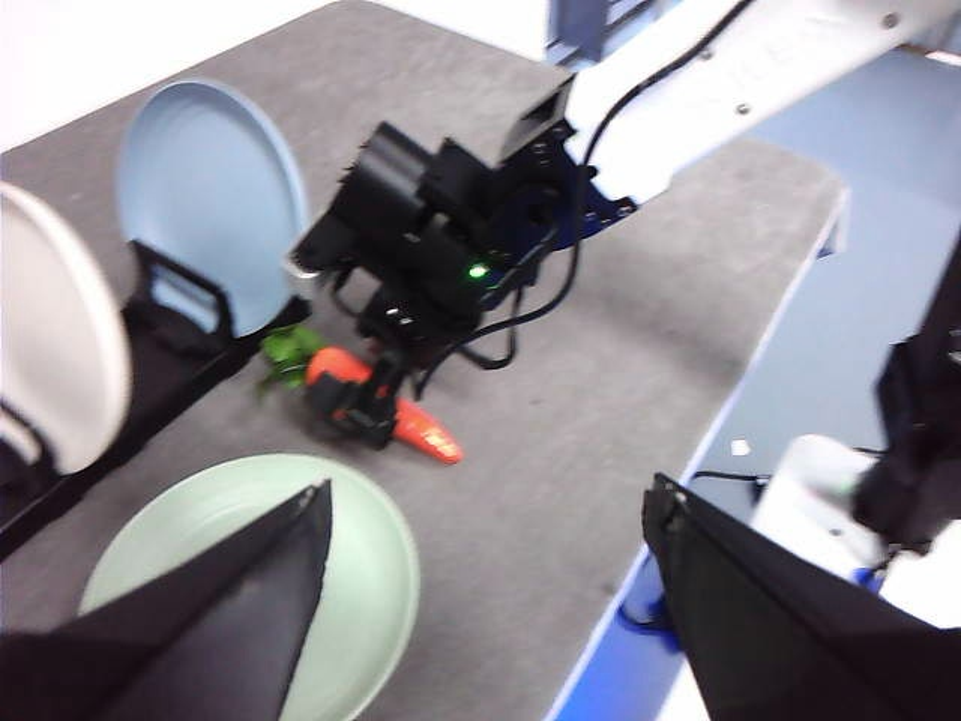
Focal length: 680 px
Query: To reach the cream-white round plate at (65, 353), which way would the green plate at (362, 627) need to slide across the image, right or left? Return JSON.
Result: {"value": "left"}
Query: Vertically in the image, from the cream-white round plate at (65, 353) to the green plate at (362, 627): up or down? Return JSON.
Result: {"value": "down"}
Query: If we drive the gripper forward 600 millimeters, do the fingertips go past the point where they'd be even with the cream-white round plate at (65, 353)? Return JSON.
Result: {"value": true}
